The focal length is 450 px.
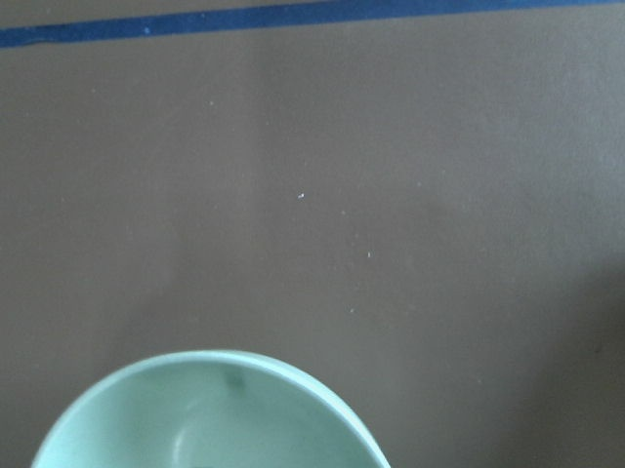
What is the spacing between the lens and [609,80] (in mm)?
187

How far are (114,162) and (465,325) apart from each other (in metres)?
0.176

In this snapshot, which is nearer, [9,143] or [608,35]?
[608,35]

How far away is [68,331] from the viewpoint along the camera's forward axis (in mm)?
215

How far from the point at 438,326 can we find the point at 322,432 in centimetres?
6.7

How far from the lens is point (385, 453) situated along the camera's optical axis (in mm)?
195

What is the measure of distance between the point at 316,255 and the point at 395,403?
72 mm

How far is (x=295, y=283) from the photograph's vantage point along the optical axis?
202 mm

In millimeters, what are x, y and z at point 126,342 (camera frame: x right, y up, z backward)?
(-87, -51, -211)

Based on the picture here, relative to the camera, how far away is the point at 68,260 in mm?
216

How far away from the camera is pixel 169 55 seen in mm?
211

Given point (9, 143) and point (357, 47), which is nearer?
point (357, 47)

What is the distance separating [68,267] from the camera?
216 millimetres

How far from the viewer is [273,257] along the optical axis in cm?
20.3

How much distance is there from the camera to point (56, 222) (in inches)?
8.54

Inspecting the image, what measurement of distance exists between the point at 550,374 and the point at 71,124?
244mm

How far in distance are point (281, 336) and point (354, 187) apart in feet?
0.243

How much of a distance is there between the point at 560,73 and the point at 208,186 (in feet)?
0.524

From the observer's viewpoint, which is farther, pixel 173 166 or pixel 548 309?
pixel 173 166

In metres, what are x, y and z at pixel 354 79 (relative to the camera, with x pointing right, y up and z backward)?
(0.018, 0.068, -0.200)

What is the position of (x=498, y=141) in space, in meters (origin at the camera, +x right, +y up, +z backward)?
(0.079, 0.039, -0.192)
